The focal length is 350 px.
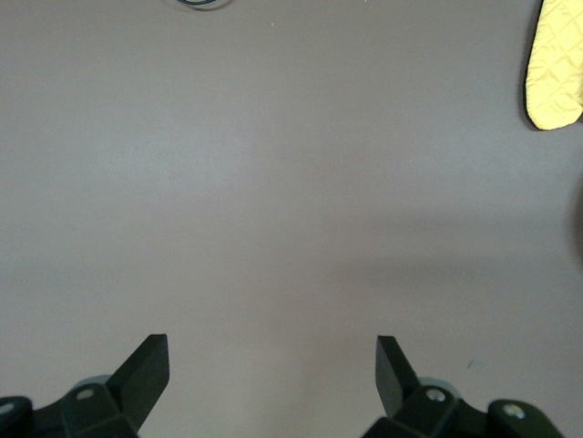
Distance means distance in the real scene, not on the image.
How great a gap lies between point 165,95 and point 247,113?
0.141m

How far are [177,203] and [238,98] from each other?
207 millimetres

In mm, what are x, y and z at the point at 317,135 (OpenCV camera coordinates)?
(39, -147, 593)

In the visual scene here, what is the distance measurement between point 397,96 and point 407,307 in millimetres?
363

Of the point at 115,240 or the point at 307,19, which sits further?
the point at 115,240

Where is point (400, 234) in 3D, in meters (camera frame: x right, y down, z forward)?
(0.183, 0.021, 0.610)

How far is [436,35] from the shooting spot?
0.574m

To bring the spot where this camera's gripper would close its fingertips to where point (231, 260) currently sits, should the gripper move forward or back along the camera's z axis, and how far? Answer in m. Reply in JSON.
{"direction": "forward", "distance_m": 0.454}

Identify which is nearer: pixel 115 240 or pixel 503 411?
pixel 503 411

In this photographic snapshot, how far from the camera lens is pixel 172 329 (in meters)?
0.634

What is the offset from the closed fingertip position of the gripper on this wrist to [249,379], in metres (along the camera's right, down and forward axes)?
(-0.072, 0.223, 0.479)

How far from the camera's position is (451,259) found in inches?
24.19

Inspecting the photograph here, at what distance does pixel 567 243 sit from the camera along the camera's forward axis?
0.610 meters

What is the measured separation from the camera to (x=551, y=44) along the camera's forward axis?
559 millimetres

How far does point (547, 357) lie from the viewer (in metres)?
0.632

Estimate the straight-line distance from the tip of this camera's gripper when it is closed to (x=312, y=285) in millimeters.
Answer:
461

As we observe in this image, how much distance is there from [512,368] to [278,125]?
602mm

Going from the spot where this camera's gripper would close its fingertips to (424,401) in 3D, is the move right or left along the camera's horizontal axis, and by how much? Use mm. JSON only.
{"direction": "right", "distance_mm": 49}

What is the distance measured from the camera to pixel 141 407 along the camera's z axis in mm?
127

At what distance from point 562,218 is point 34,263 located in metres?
0.932

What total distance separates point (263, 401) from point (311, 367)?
11.1cm

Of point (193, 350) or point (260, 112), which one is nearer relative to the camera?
point (260, 112)

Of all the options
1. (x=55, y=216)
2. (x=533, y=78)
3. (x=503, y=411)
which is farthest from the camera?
(x=55, y=216)

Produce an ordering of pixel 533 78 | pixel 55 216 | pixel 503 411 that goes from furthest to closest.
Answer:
pixel 55 216 → pixel 533 78 → pixel 503 411

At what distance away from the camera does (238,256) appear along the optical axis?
617mm

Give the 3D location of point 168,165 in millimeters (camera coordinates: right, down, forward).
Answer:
(-214, -98, 602)

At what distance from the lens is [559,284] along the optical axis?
61.8 centimetres
